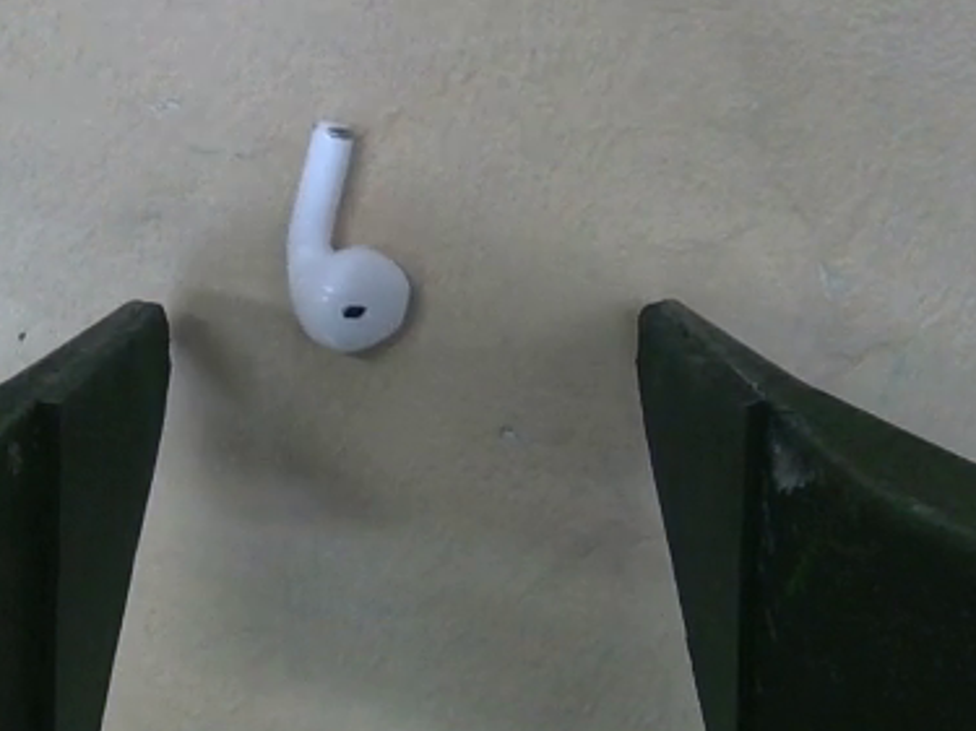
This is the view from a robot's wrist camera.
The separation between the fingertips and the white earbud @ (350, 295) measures 9 millimetres.
